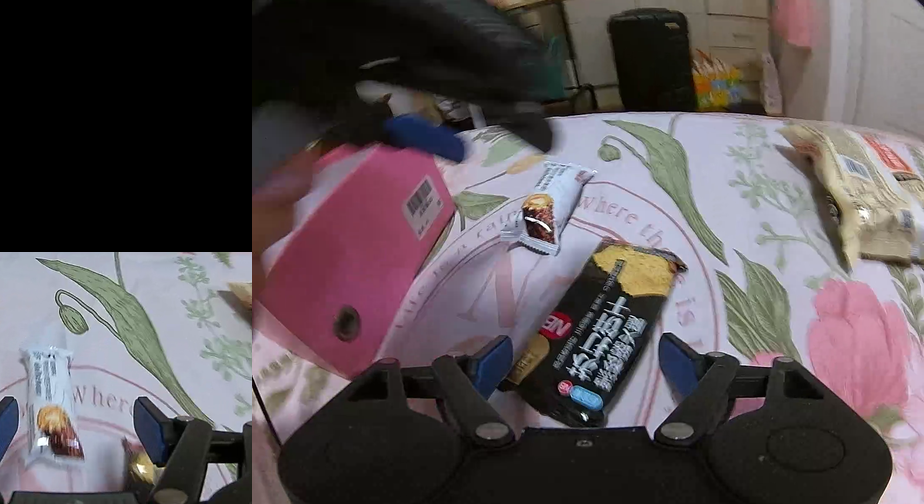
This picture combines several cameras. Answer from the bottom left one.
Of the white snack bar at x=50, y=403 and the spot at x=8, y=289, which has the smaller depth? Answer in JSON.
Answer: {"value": "white snack bar at x=50, y=403"}
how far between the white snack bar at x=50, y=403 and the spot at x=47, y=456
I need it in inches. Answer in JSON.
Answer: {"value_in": 1.5}
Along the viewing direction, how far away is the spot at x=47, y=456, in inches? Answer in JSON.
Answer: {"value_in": 8.9}
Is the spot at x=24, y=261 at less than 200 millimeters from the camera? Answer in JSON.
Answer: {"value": false}
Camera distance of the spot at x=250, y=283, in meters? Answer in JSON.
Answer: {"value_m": 0.320}
